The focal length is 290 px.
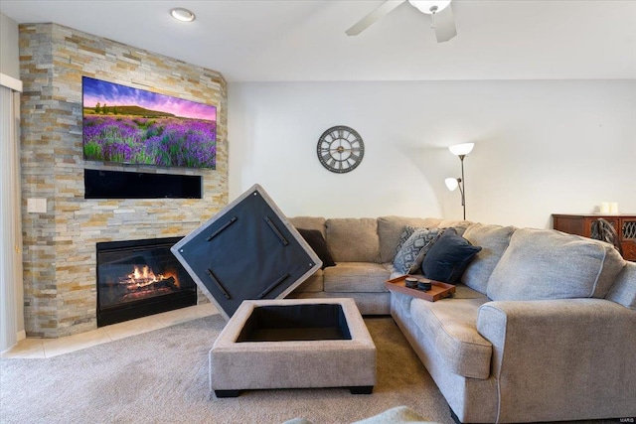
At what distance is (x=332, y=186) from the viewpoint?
3.75 metres

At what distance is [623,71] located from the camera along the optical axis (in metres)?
3.42

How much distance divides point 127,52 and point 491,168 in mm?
4273

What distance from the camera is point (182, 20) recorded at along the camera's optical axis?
7.86 feet

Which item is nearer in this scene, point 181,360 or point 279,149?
point 181,360

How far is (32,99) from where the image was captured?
8.00 ft

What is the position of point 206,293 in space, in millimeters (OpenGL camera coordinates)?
(-975, -711, -2533)

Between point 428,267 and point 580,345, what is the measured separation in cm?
103

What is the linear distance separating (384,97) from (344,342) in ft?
10.2

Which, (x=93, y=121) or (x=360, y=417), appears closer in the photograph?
(x=360, y=417)

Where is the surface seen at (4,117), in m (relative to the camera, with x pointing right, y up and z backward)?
(-2.45, 0.74, -2.27)

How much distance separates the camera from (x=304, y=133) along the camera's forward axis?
12.2 feet

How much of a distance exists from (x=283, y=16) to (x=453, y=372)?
2.69m

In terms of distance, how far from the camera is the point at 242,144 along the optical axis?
374cm

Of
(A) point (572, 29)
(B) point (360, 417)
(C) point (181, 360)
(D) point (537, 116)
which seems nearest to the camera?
(B) point (360, 417)

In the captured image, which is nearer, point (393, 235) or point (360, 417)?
point (360, 417)

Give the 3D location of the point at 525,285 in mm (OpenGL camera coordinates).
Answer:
(1191, -423, -1670)

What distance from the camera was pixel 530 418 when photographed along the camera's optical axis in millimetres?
1368

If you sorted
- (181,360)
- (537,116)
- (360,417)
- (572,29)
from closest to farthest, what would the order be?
1. (360,417)
2. (181,360)
3. (572,29)
4. (537,116)

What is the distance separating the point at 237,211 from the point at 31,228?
171 cm

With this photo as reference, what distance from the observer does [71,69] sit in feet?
8.27

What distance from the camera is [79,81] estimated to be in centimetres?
256

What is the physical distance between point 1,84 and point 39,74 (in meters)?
0.30
